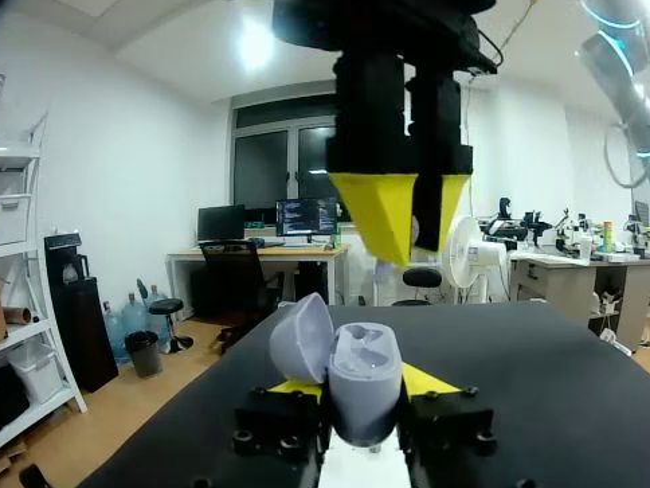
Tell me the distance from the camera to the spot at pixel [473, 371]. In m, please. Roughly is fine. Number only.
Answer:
0.3
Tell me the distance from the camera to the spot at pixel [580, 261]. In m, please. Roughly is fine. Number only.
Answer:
1.1
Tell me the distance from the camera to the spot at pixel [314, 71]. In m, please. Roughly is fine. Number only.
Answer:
2.6
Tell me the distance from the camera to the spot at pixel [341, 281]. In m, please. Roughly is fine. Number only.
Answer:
2.7
